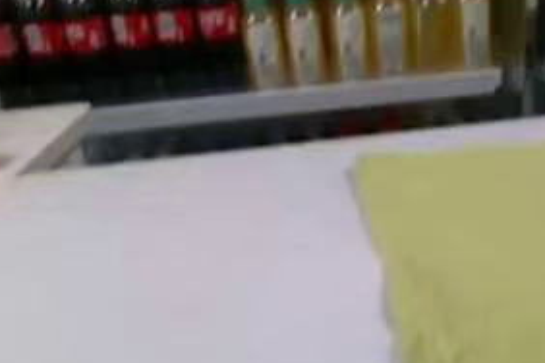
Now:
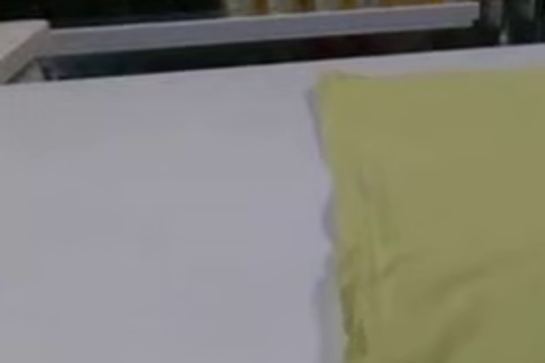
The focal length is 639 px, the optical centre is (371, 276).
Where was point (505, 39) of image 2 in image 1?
[529, 104]
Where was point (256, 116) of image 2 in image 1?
[298, 197]
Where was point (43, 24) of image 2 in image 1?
[85, 107]
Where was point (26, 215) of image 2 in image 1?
[82, 305]
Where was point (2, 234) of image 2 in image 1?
[61, 326]
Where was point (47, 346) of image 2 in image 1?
out of view
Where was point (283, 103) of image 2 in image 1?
[323, 183]
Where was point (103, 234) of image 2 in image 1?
[159, 324]
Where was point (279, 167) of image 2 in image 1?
[326, 249]
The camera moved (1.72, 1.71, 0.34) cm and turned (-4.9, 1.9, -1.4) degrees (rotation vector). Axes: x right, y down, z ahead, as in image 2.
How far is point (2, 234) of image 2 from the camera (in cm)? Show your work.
In image 1: (61, 326)
Lens distortion: small
Without the rotation = (61, 326) rotated by (4.9, -1.9, 1.4) degrees = (35, 264)
Disparity in x = 35 - 2 = 33 px
Pixels from centre = 35 - 371 = -336 px
Depth = (focal length * move right - pixels from centre * move ahead) / disparity = (639 * 1.72 - (-336) * 0.34) / 33 = (1099.08 - (-114.24)) / 33 = 1213.32 / 33 = 36.8 cm
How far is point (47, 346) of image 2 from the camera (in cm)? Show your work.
In image 1: out of view, so can't triangulate
Estimated depth ~ 28.2 cm
